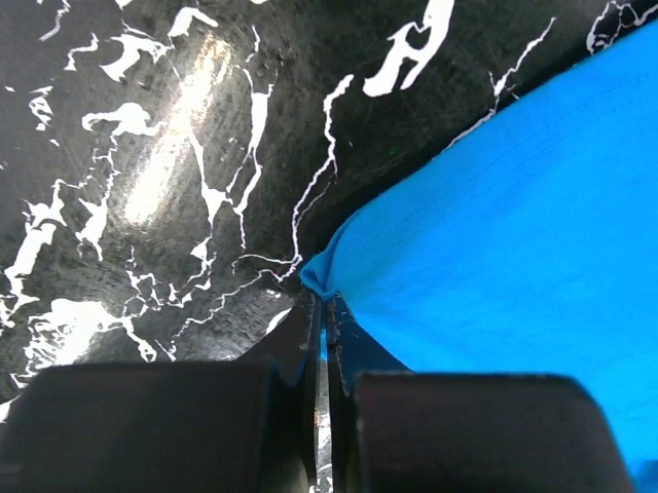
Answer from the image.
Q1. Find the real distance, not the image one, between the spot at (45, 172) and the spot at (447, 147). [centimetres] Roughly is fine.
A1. 13 centimetres

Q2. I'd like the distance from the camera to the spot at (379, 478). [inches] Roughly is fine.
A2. 1 inch

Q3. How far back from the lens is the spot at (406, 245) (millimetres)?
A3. 141 millimetres

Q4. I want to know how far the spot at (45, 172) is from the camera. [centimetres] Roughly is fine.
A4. 13 centimetres

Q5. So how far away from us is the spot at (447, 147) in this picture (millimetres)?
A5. 131 millimetres

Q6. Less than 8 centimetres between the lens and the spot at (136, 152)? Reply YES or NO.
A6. NO

